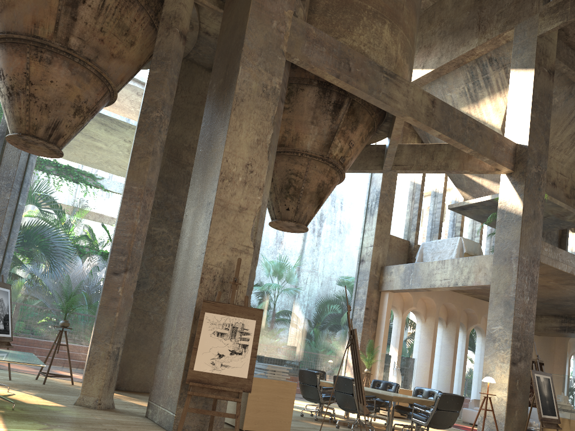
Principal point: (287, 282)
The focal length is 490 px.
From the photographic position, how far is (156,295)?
30.9 feet

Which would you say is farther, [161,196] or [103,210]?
[103,210]

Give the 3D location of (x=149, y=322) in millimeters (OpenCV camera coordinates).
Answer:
(-2617, 761, 9329)

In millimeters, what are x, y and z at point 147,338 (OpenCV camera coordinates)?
(-2639, 1054, 9294)

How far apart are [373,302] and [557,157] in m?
6.81

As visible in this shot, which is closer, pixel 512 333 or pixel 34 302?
pixel 512 333

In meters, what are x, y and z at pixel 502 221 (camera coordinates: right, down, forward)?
(4.61, -1.30, 10.58)

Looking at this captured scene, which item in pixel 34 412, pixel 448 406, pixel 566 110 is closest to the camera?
pixel 34 412

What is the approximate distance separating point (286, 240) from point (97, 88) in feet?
155

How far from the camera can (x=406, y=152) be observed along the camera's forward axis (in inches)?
451

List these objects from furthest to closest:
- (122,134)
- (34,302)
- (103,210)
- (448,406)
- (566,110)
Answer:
1. (103,210)
2. (122,134)
3. (34,302)
4. (566,110)
5. (448,406)

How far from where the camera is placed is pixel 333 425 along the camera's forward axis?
8705 millimetres

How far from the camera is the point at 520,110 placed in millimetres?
10788

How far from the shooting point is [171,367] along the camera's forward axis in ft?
19.8

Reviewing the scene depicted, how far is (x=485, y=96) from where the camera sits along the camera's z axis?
42.6 feet

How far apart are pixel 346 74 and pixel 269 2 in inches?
84.5

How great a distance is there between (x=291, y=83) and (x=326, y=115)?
2.83 ft

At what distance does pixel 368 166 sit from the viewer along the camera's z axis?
38.5ft

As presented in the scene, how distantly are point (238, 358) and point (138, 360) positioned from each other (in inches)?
177

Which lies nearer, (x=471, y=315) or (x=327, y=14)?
(x=327, y=14)

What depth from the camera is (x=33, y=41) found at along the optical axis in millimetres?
6982

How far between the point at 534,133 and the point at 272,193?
5810 mm

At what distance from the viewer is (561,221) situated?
47.3ft
